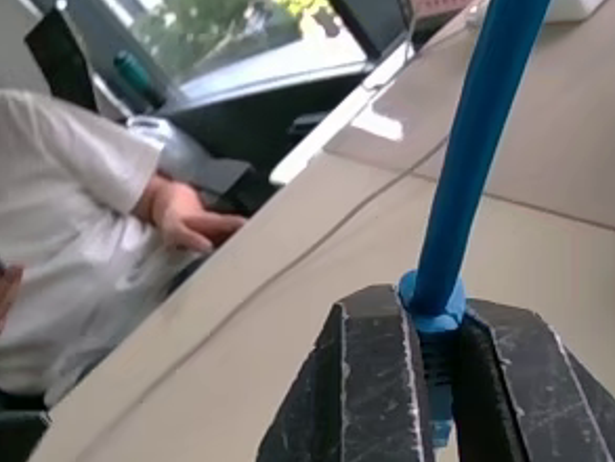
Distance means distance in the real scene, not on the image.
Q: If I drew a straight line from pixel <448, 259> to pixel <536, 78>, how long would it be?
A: Approx. 21.9 in.
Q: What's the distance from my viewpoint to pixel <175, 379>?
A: Approx. 25.6 in.
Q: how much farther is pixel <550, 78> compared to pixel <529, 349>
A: Approx. 20.1 in.
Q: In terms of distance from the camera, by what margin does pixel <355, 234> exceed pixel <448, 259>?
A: Approx. 21.5 in.
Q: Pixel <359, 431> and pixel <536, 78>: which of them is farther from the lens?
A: Pixel <536, 78>.
